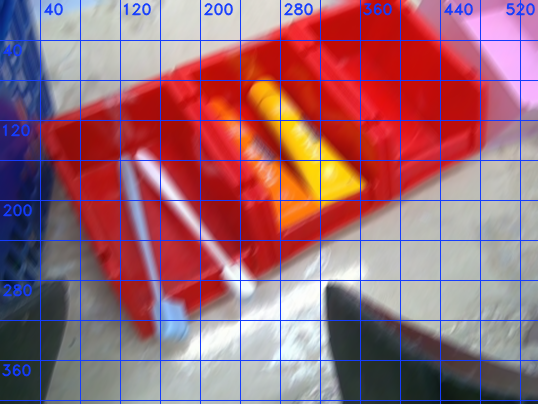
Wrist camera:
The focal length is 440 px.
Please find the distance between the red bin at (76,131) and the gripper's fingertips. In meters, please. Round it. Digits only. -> 0.27
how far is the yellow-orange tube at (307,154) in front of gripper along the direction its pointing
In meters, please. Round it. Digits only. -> 0.22
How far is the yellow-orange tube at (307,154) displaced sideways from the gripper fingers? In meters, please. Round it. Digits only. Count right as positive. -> +0.09
